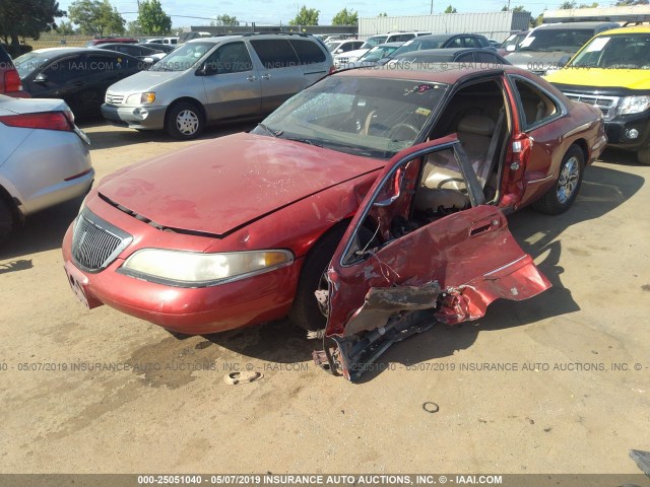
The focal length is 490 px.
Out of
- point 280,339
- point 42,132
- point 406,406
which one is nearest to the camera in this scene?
point 406,406

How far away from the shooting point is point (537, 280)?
312 centimetres

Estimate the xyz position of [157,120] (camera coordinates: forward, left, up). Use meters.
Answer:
(8.45, 2.86, 2.11)

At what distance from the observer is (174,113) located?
8578 millimetres

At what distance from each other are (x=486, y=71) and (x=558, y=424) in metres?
2.69

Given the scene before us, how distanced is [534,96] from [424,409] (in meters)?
3.32

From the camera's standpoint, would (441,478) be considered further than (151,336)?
No

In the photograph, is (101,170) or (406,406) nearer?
(406,406)

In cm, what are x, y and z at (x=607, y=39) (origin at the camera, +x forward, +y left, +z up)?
(757, -434, 314)

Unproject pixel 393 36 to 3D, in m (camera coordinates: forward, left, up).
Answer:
(20.39, -2.83, 8.58)

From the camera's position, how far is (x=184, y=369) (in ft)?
9.21

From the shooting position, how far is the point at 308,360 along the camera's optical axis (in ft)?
9.45

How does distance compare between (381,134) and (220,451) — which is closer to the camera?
(220,451)

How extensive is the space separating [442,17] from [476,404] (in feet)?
129

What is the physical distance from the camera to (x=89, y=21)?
2616 inches

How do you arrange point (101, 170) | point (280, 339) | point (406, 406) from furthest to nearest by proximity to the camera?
1. point (101, 170)
2. point (280, 339)
3. point (406, 406)

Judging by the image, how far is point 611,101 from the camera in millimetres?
6445

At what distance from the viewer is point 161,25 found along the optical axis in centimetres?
5788

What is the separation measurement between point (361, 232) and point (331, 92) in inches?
68.7

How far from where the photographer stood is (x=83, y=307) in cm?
344

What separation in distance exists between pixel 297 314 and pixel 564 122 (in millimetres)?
3261

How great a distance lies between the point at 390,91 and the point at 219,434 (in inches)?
104

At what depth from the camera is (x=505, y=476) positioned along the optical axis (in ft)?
6.98
